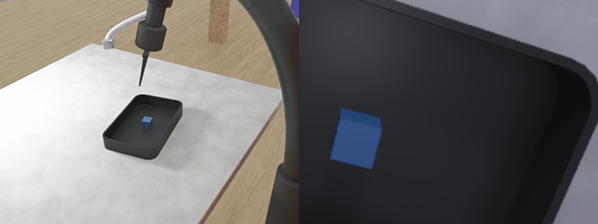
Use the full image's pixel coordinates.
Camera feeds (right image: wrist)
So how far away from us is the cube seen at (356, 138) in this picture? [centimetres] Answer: approximately 23.2 centimetres
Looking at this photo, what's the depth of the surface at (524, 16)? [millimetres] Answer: approximately 263 millimetres
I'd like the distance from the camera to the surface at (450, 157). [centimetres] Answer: approximately 27.3 centimetres
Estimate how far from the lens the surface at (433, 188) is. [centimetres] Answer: approximately 27.6 centimetres
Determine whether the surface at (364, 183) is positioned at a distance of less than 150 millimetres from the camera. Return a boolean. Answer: false
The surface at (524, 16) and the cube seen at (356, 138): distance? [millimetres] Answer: approximately 123 millimetres
